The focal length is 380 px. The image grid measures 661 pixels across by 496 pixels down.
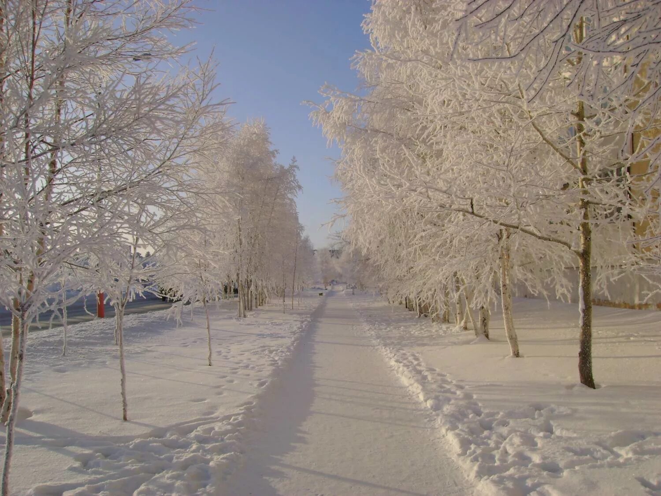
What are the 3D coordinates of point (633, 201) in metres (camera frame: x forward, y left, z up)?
(4.96, -3.92, 0.60)

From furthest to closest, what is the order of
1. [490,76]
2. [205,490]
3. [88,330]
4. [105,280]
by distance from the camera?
[88,330]
[490,76]
[105,280]
[205,490]

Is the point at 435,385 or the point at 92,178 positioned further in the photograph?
the point at 435,385

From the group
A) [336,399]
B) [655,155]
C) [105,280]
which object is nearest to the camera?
[655,155]

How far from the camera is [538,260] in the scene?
28.6ft

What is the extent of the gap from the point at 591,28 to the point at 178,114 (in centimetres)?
379

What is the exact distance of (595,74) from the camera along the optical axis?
2.66 metres

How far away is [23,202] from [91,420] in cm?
319

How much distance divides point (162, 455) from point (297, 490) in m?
1.45

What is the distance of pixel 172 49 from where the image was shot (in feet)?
16.6

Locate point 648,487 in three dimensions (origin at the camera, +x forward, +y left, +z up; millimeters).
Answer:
(2910, -2410, -1816)

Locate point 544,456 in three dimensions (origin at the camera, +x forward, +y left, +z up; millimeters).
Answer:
(3494, -1954, -1904)

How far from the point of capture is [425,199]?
16.5ft

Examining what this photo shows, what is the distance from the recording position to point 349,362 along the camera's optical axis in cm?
829

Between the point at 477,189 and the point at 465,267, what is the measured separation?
2.58m

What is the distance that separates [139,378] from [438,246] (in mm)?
6928

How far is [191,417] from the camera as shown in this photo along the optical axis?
4777 mm

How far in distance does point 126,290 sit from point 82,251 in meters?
2.19

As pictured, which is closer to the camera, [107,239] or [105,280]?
[107,239]

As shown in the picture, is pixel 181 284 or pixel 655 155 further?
pixel 181 284

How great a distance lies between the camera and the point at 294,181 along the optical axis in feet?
70.0

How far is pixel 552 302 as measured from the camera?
48.8 ft

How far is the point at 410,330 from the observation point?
13.0 meters
